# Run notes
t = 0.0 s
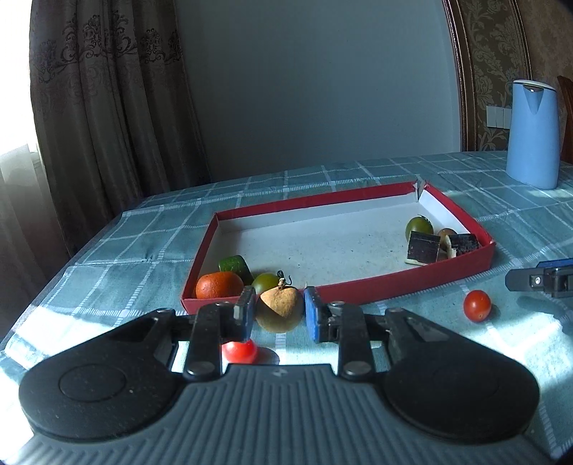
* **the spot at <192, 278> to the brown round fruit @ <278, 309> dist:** 0.156 meters
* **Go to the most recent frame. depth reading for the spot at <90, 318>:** 0.251 meters
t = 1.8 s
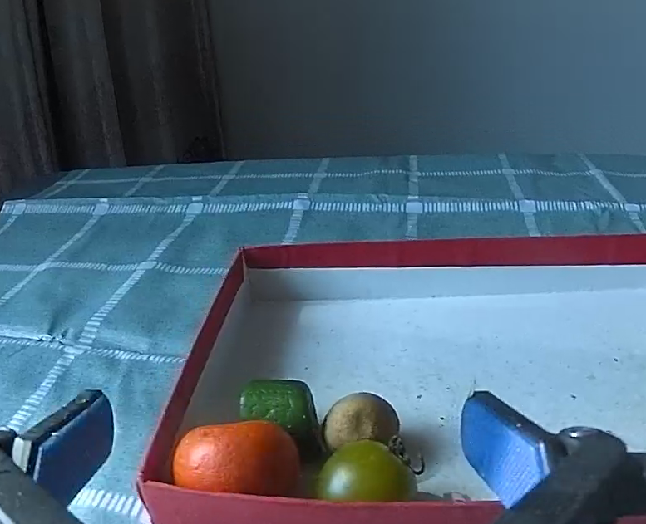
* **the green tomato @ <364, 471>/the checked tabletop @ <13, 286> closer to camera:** the green tomato
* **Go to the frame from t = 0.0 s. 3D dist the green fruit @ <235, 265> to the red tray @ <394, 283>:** 0.152 meters
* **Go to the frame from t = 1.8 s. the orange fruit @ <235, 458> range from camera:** 0.200 meters
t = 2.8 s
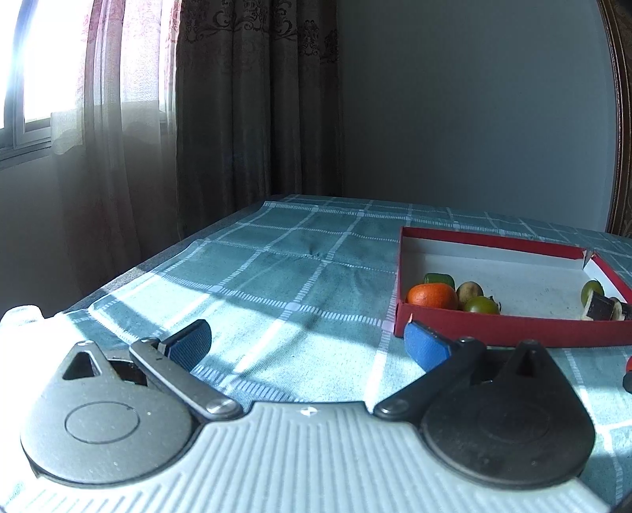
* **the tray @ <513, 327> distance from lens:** 0.191 meters
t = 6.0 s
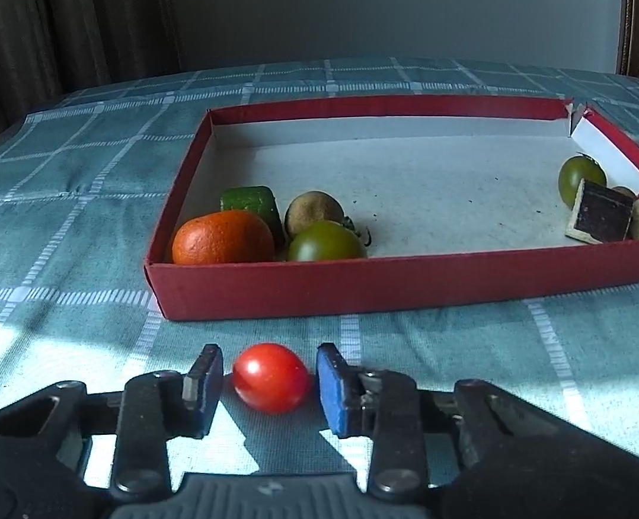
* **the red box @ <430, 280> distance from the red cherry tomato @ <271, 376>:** 0.078 meters
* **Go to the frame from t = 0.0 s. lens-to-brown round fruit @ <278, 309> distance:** 0.130 meters
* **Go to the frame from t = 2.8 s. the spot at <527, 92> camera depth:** 0.799 meters
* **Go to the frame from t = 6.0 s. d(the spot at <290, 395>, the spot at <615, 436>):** 0.132 meters
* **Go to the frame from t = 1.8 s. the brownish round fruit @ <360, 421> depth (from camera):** 0.231 meters
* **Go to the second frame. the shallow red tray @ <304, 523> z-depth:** 0.192 meters
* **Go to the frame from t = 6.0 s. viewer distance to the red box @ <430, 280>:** 0.183 meters
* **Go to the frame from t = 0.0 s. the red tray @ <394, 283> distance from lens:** 0.215 meters
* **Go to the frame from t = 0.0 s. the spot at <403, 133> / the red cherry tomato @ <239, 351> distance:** 1.157 meters
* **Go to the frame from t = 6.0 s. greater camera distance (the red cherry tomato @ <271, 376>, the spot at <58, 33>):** the spot at <58, 33>
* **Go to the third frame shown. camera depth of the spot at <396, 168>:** 1.236 meters
